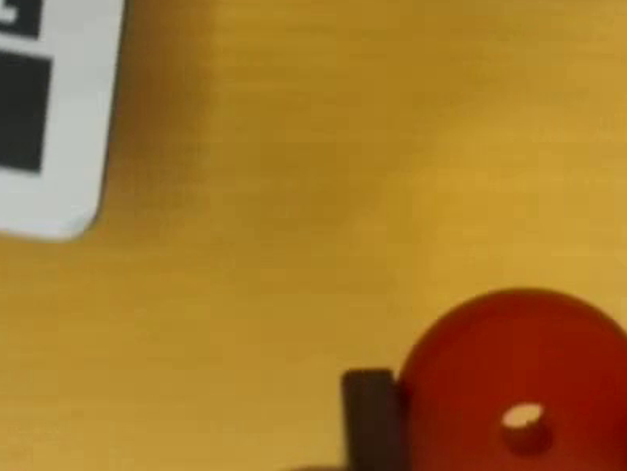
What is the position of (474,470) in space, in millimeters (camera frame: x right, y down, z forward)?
(22, 32, 157)

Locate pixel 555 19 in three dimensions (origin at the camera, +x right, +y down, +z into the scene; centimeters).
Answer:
(4.3, -3.8, 20.7)

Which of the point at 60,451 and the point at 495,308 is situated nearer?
the point at 495,308

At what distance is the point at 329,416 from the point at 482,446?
0.082 metres

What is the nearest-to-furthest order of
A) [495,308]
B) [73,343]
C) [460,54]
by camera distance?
[495,308]
[460,54]
[73,343]

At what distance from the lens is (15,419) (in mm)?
236

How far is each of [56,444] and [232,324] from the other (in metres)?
0.046

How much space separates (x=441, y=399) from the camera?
155 mm

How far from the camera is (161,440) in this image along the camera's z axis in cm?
23.7

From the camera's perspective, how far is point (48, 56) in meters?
0.190

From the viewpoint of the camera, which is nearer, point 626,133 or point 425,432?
point 425,432

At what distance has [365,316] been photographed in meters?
0.227

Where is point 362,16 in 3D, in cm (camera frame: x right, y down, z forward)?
(0.9, -3.9, 20.7)

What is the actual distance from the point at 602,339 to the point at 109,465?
122mm

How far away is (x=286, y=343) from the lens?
0.754 ft

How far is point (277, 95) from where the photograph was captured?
21.2 centimetres

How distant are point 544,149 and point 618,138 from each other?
0.014 m

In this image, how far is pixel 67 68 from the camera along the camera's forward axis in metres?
0.190

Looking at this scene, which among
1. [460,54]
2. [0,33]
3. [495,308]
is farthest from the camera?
[460,54]

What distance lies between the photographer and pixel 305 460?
0.239 metres

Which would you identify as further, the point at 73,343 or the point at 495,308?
the point at 73,343

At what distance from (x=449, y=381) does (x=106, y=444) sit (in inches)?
4.16

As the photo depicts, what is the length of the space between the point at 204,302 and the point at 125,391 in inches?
1.02
